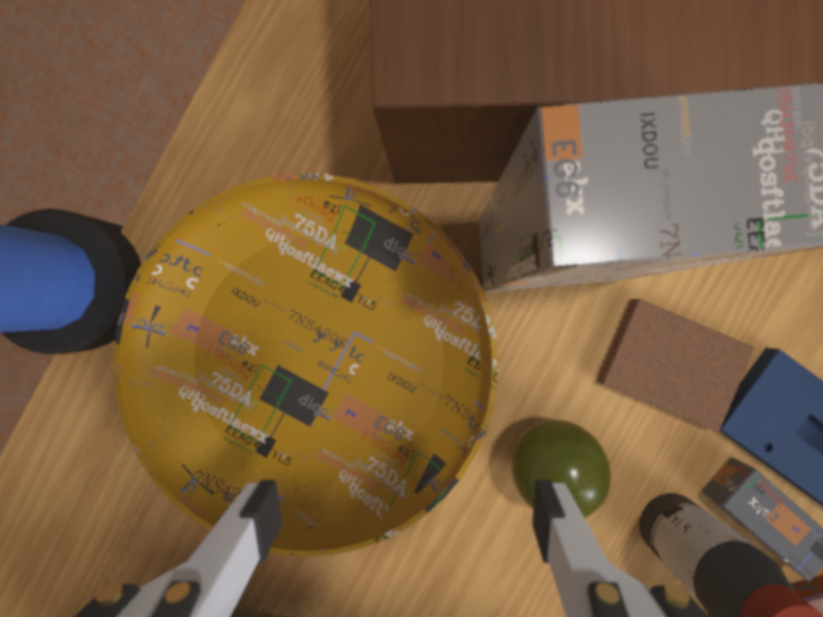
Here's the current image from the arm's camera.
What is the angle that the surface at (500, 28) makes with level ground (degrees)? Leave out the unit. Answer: 0
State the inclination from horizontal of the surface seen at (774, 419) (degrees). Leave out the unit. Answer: 0
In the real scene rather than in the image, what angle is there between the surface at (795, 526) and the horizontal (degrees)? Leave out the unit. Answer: 0
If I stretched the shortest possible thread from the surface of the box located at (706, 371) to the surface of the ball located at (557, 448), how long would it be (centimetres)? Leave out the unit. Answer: 3.2
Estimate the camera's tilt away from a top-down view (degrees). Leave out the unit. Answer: 3
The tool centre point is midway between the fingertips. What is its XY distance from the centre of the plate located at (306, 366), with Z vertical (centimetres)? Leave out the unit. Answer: 7.1
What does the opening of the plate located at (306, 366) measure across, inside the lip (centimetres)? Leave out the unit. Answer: 21.9
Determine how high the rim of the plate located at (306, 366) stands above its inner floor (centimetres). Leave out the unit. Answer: 2.7
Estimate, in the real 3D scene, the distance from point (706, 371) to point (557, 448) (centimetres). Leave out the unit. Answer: 12.0
